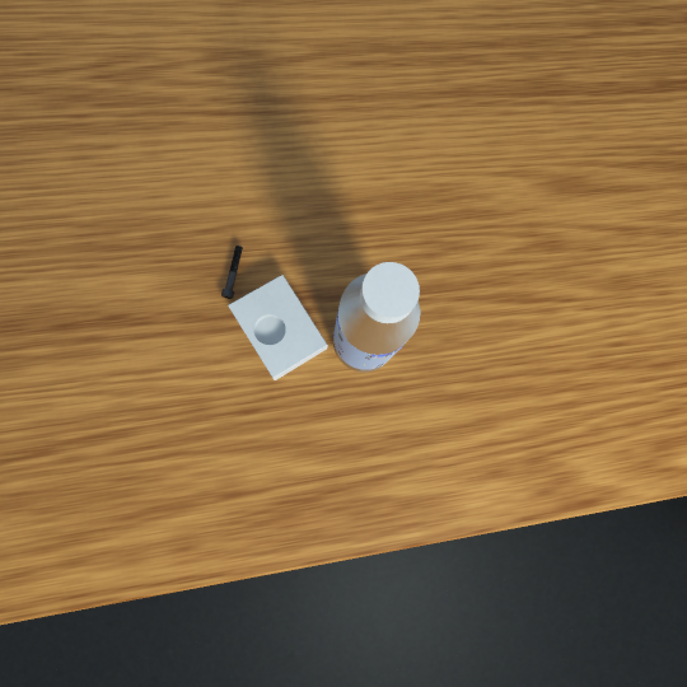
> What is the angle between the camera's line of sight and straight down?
Approximately 11°
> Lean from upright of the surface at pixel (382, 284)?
Approximately 90°
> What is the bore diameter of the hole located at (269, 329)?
Approximately 24 mm
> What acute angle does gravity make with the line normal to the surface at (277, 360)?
Approximately 0°
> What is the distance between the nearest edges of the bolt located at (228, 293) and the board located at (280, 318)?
Approximately 7 mm
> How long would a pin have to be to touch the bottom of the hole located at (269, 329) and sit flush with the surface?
Approximately 8 mm
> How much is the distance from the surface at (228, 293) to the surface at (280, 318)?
Approximately 46 mm
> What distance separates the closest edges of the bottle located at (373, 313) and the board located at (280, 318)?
Approximately 5 mm
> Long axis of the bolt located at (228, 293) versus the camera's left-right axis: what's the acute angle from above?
Approximately 79°
